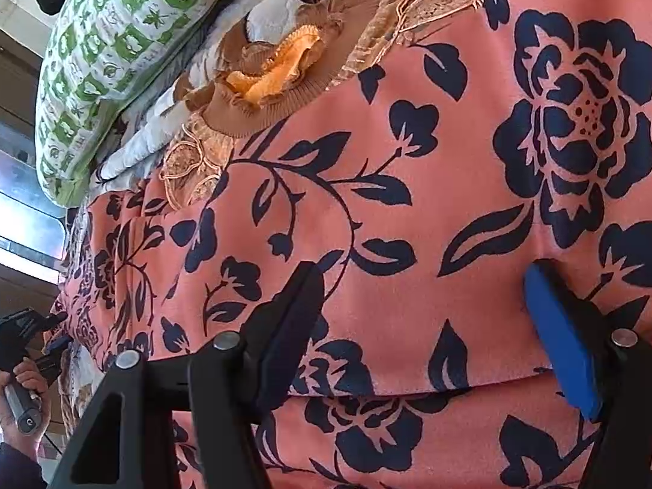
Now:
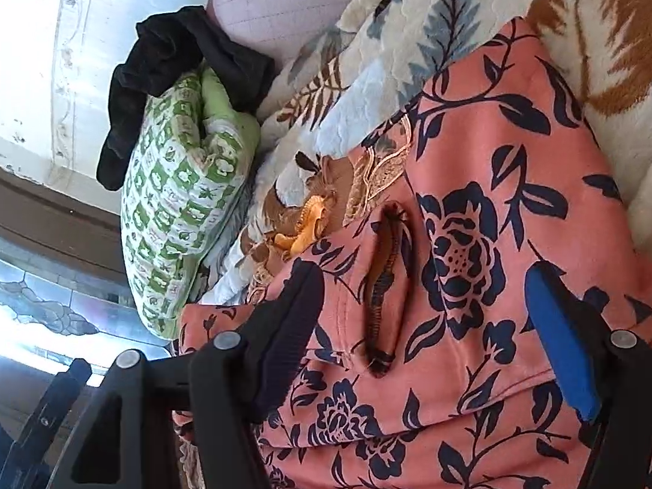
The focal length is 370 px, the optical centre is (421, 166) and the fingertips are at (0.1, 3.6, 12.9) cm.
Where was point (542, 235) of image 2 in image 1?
out of view
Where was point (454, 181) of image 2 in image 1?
[596, 9]
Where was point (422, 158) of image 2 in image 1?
out of view
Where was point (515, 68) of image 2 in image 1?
out of view
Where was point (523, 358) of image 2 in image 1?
out of view
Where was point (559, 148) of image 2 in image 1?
out of view
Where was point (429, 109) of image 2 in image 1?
out of view
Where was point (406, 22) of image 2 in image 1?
out of view
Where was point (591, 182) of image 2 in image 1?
out of view
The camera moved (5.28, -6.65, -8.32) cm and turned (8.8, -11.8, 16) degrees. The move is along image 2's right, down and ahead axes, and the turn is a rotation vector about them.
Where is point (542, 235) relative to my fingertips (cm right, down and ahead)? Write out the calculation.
Match in image 1: out of view, so can't triangulate
Depth ≈ 15.1 cm
Right of the camera ≈ 5.2 cm
Down from the camera ≈ 3.0 cm
From the fingertips = (right, down, depth) − fingertips = (5.2, 3.0, 15.1) − (0.1, 3.6, 12.9) = (5.1, -0.6, 2.2) cm
Between the fingers? no
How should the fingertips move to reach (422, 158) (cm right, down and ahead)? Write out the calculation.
Match in image 1: out of view, so can't triangulate
Depth ≈ 20.5 cm
Right of the camera = (x − centre x) × depth ÷ focal length = (422 − 421) × 20.5 ÷ 370 = 0.1 cm
Down from the camera = (y − centre y) × depth ÷ focal length = (158 − 166) × 20.5 ÷ 370 = -0.4 cm
From the fingertips = (right, down, depth) − fingertips = (0.1, -0.4, 20.5) − (0.1, 3.6, 12.9) = (0.0, -4.0, 7.6) cm
Between the fingers? no
